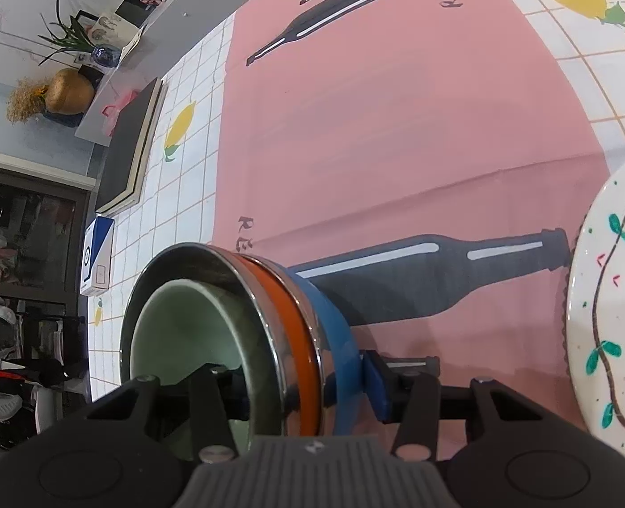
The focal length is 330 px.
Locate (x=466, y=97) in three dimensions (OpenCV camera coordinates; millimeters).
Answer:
(93, -97, 174)

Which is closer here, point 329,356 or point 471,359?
point 329,356

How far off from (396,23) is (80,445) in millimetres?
301

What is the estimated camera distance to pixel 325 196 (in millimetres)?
225

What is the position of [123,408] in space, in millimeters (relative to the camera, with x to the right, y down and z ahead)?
(-50, 40, 71)

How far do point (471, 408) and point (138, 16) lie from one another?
2136mm

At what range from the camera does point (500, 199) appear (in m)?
0.155

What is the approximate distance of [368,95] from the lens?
0.219 meters

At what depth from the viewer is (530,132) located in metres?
0.148

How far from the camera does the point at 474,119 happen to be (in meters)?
0.170

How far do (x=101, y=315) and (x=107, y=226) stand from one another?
0.476 feet

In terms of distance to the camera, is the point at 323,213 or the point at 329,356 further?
the point at 323,213

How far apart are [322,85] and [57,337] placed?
7.424ft

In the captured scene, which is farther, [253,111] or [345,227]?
[253,111]

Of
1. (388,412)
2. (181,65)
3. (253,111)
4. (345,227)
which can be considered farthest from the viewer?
(181,65)

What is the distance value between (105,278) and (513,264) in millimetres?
526

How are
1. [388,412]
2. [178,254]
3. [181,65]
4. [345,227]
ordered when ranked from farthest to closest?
[181,65]
[345,227]
[178,254]
[388,412]

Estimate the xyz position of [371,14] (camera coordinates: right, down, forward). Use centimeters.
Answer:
(4.9, -20.9, 23.2)

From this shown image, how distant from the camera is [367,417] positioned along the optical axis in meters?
0.161

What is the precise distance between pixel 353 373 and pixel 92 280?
1.550ft

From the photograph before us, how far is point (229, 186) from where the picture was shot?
0.965ft

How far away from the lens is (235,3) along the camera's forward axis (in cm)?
118.1

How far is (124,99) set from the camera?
5.245ft
